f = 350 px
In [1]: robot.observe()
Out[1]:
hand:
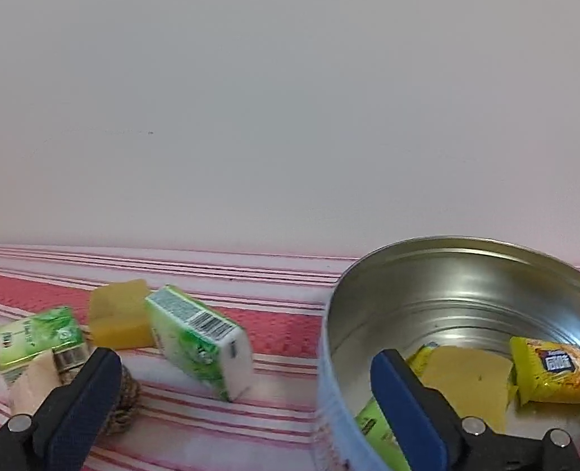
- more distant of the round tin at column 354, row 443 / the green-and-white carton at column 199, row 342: The green-and-white carton.
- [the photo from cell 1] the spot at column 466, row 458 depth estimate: 6 cm.
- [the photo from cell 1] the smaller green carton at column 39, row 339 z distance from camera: 18 cm.
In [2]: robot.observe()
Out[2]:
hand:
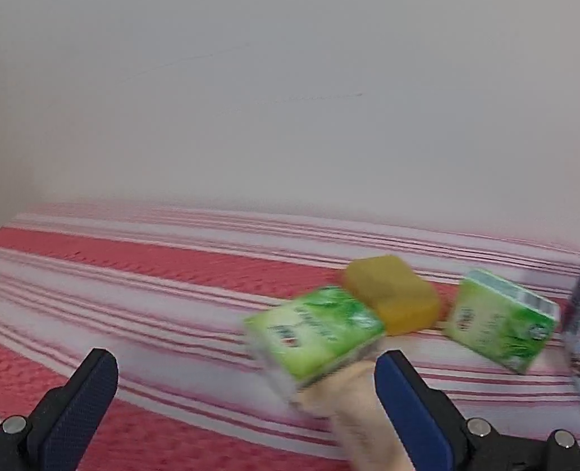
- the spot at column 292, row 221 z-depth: 34 cm.
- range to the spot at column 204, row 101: 30 cm.
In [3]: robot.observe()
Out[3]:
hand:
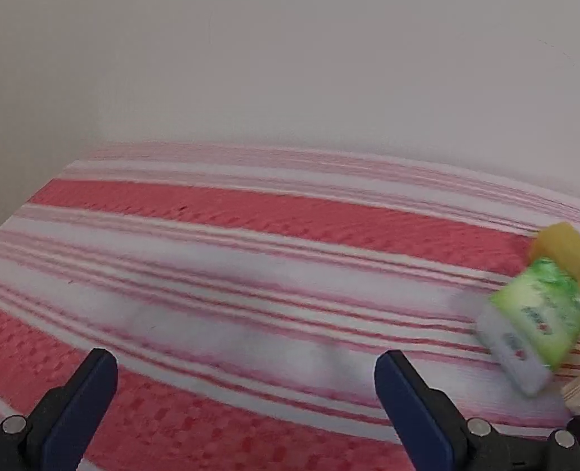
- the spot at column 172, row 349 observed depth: 18 cm.
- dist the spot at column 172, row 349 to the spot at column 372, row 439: 12 cm.
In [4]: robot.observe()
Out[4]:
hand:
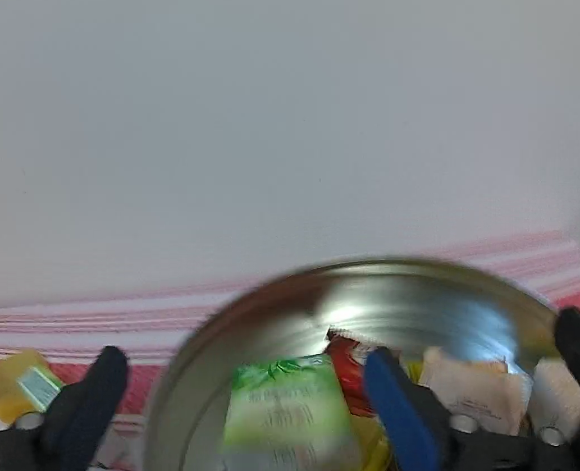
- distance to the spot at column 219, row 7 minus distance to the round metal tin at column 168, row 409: 7 cm.
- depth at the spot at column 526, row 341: 20 cm.
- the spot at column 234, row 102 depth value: 27 cm.
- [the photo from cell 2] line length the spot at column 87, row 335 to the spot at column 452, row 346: 23 cm.
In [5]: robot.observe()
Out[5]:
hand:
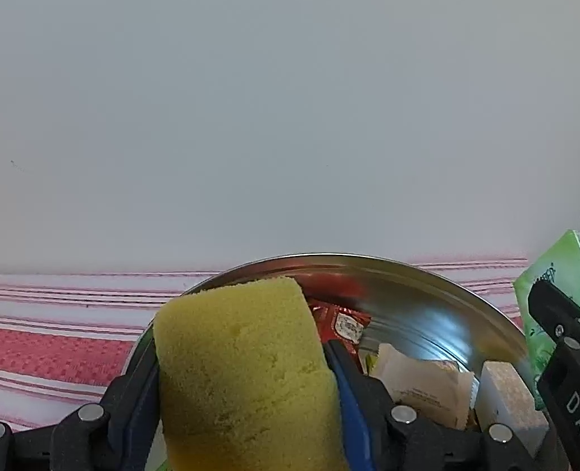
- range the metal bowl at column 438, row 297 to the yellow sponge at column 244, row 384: 19 cm.
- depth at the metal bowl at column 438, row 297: 24 cm.
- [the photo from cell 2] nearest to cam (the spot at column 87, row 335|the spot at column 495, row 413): The spot at column 495, row 413.
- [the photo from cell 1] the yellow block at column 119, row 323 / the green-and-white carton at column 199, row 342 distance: 8 cm.
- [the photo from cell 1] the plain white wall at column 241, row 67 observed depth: 29 cm.
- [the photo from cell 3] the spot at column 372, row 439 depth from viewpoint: 14 cm.
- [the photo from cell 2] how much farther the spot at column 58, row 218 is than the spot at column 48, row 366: 18 cm.
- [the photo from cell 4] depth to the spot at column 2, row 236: 26 cm.
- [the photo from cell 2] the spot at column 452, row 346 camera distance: 20 cm.
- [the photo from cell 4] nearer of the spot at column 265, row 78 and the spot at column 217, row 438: The spot at column 217, row 438.
